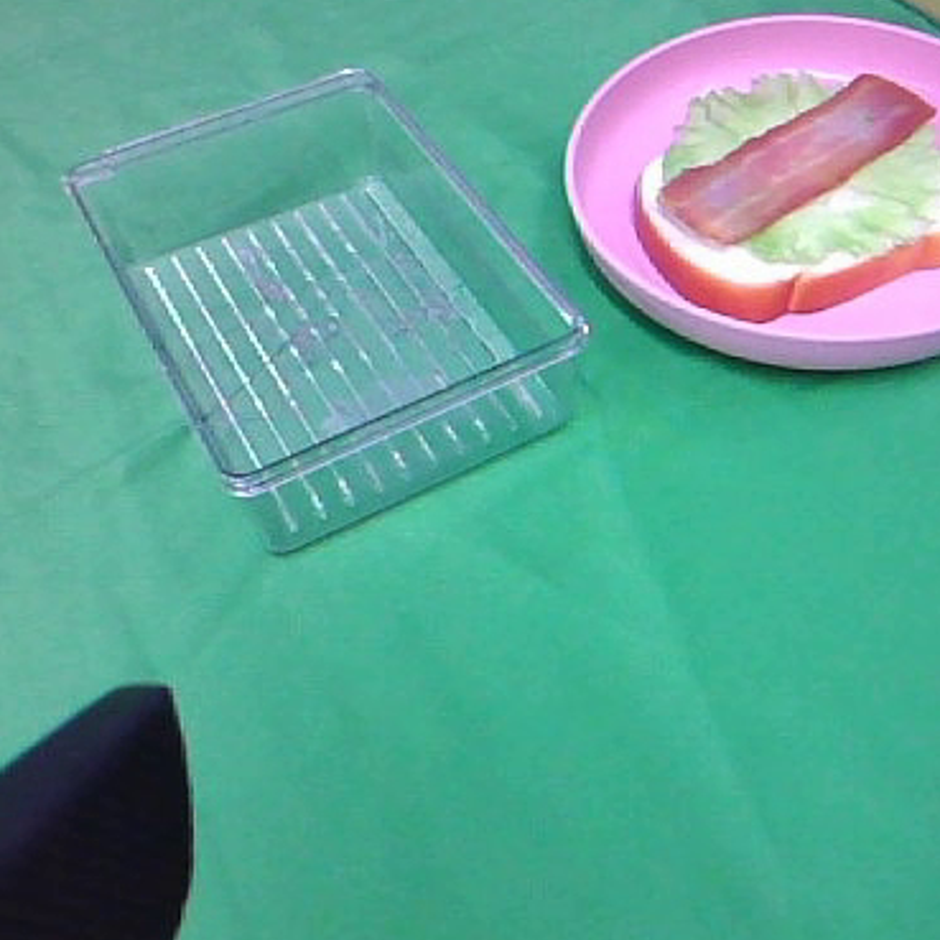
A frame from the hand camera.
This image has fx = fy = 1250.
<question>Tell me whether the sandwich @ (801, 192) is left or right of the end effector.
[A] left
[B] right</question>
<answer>[B] right</answer>
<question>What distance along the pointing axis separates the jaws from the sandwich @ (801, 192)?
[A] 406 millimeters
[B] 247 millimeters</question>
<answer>[A] 406 millimeters</answer>
